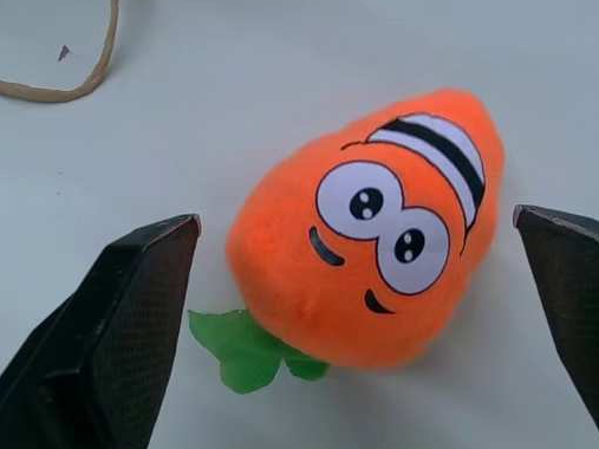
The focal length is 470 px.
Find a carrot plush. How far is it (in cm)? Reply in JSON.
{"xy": [373, 232], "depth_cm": 11.4}
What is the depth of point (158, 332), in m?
0.080
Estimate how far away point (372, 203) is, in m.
0.116
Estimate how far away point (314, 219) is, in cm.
11.7
